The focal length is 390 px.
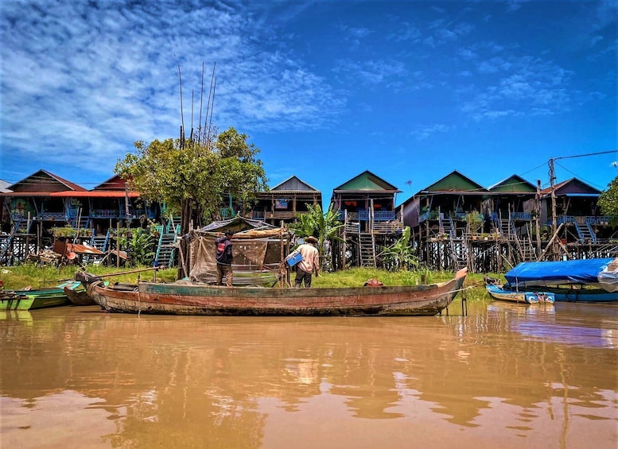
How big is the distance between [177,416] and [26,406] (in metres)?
1.19

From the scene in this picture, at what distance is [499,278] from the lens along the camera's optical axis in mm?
19688

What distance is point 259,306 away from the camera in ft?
28.1

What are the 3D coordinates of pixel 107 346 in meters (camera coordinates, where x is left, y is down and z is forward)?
(2.55, 1.55, 5.00)

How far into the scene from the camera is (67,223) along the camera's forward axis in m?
25.3

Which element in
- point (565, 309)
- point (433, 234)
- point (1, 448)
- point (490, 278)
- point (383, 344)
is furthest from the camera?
point (433, 234)

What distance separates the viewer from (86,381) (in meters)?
3.50

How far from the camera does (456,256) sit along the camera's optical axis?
23.3 meters

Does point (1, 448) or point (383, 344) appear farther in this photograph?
point (383, 344)

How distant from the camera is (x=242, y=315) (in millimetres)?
8641

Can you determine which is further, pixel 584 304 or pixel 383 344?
pixel 584 304

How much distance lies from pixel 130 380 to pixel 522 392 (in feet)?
11.1

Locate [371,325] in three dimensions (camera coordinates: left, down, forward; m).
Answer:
(-1.14, 1.84, 7.17)

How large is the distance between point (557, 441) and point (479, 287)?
48.8ft

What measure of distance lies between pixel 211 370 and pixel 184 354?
2.89 feet

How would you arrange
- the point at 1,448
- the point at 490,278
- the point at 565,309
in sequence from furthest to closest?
the point at 490,278, the point at 565,309, the point at 1,448

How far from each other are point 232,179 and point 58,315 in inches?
365

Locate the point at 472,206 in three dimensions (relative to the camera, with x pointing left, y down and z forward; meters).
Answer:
(-10.85, -1.22, 26.22)

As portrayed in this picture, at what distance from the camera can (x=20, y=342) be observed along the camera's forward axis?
5328 mm

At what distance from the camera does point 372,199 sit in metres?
25.5

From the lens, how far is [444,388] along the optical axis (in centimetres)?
338

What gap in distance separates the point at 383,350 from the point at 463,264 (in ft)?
69.2

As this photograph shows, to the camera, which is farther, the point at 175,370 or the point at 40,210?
the point at 40,210
